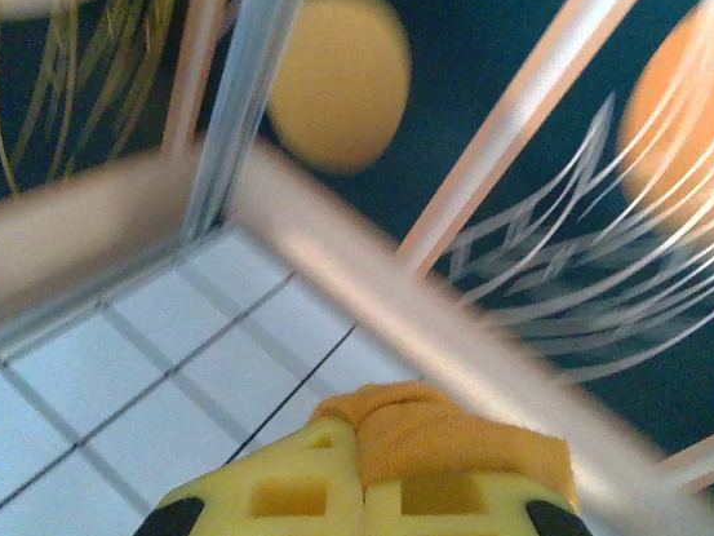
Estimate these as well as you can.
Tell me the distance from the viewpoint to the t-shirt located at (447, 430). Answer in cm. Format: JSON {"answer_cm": 7.7}
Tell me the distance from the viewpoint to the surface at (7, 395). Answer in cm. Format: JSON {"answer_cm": 41.7}
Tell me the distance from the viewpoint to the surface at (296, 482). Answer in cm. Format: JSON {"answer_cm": 7.2}
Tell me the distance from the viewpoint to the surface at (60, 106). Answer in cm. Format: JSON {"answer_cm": 39.2}
